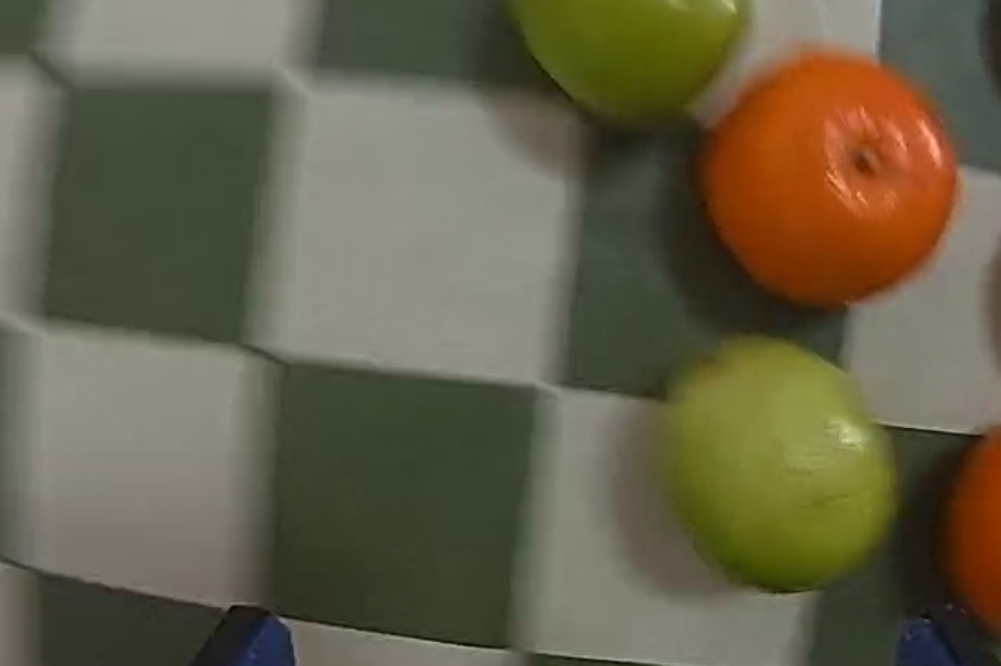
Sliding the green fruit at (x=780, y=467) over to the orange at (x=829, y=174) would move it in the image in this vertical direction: up.
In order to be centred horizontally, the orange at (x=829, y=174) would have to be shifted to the left.
